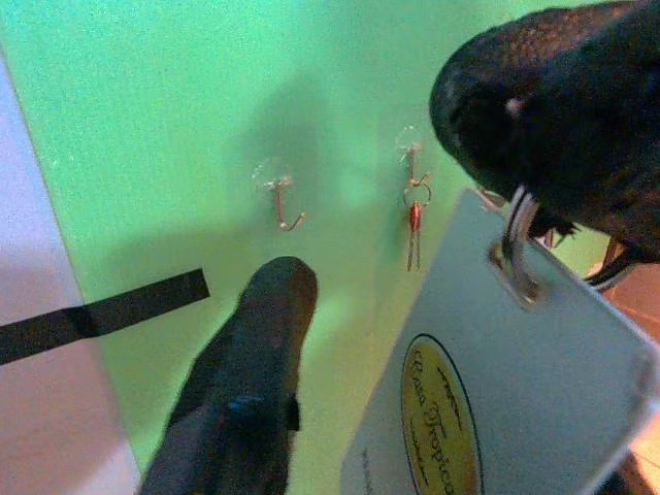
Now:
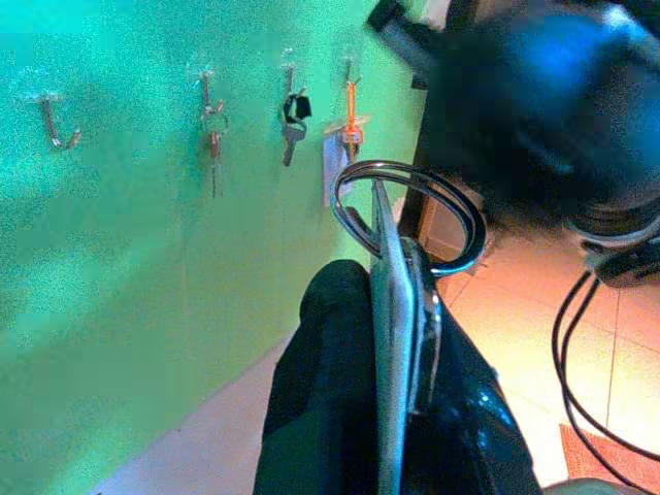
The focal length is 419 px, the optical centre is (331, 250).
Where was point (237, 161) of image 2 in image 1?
[434, 232]
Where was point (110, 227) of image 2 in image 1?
hidden
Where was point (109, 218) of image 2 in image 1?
hidden
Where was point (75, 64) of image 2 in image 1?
[303, 151]
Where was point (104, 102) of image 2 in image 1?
[322, 183]
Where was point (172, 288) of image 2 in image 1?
[363, 361]
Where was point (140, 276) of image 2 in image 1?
[336, 349]
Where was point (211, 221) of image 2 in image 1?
[405, 294]
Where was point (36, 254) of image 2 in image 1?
hidden
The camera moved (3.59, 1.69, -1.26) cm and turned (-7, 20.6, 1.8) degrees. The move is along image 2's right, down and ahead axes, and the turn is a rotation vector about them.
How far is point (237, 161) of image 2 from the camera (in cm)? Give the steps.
Match in image 1: (434, 232)
Lens distortion: small
Corrected for the turn = (434, 232) rotated by (7, -20.6, -1.8) degrees = (280, 180)
Shift in x = 280 - 237 = 43 px
Pixels from centre = 280 - 331 = -51 px
Depth = (focal length * move right - pixels from centre * move ahead) / shift = (419 * 3.59 - (-51) * (-1.26)) / 43 = (1504.21 - 64.26) / 43 = 1439.95 / 43 = 33.5 cm
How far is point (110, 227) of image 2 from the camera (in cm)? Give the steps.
Match in image 1: hidden, so can't triangulate
Depth: about 26.3 cm
